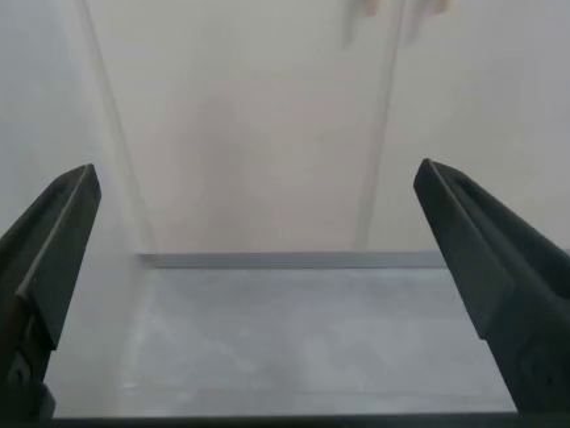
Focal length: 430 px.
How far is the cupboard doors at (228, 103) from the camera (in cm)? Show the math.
Physical size ≈ 40.0 cm
Opposite edges: (115, 103), (385, 103)
Size in pixels = 385 - 115 = 270 px
Distance from the camera = focal length * physical size / size in pixels = 430 * 40.0 / 270 = 63.7 cm
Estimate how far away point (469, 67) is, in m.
0.579
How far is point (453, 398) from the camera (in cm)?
70.8
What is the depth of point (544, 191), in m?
0.704
